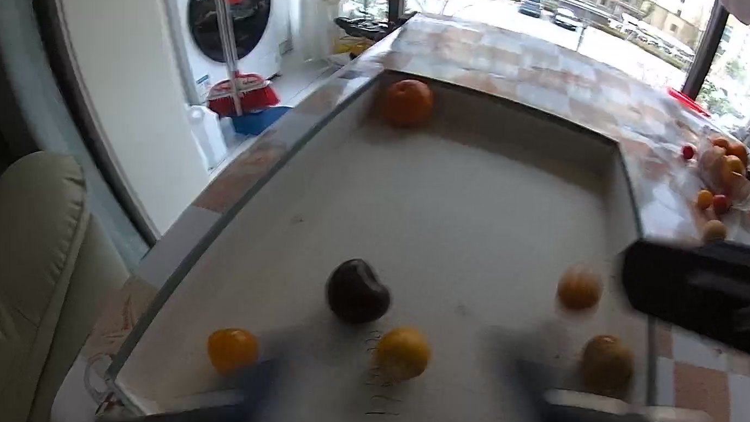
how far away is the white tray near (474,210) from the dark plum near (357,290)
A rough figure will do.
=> It comes to 10 cm.
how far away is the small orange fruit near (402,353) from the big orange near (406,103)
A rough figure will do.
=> It comes to 20 cm.
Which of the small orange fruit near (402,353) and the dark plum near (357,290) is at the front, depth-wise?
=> The small orange fruit is in front.
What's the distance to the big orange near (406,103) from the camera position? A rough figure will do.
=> Around 24 cm.
